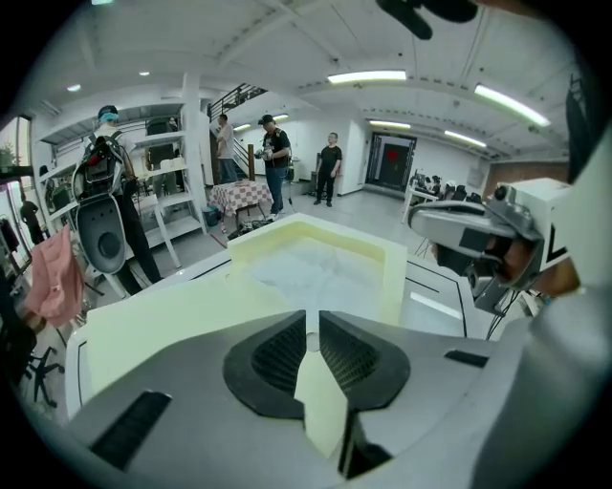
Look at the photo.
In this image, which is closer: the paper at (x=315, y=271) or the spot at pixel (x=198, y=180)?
paper at (x=315, y=271)
